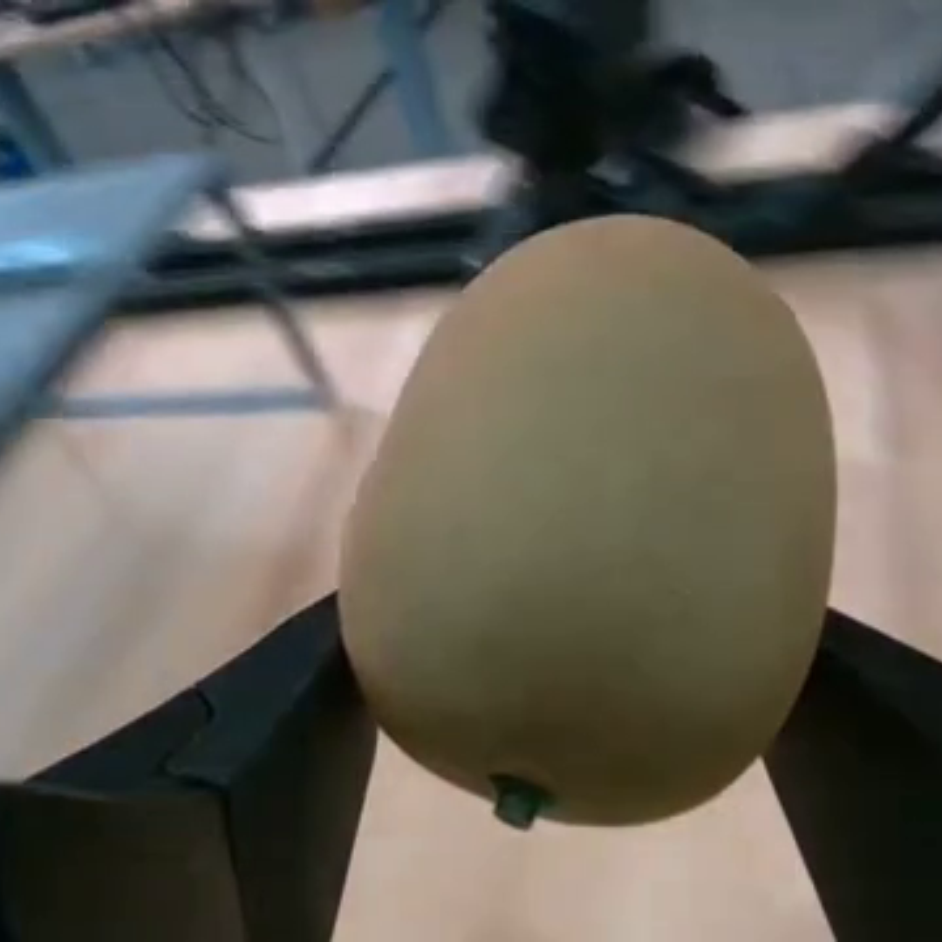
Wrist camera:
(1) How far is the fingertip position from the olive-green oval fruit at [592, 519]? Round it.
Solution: Looks like 0.04 m.
